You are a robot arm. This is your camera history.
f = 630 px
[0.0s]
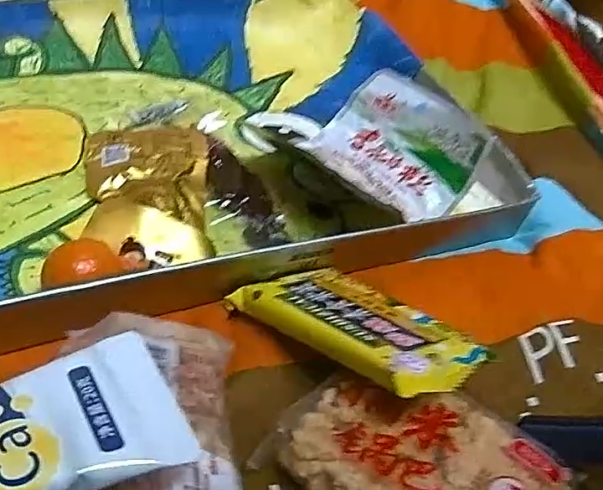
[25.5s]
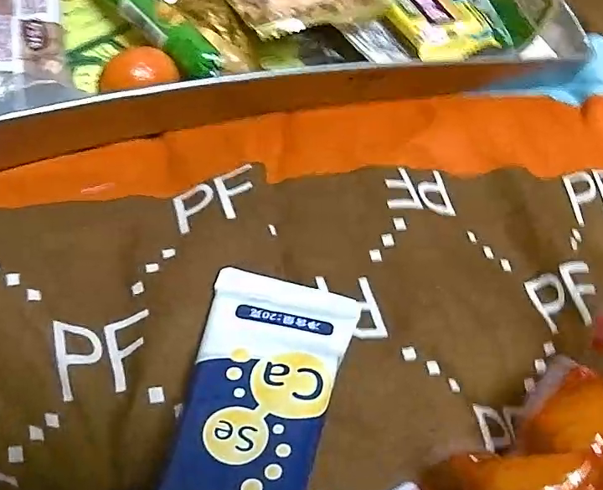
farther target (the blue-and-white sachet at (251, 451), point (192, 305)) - point (192, 305)
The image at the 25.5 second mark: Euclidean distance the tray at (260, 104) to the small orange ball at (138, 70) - 54 mm
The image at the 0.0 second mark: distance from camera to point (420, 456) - 194 mm
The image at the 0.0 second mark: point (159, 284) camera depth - 237 mm
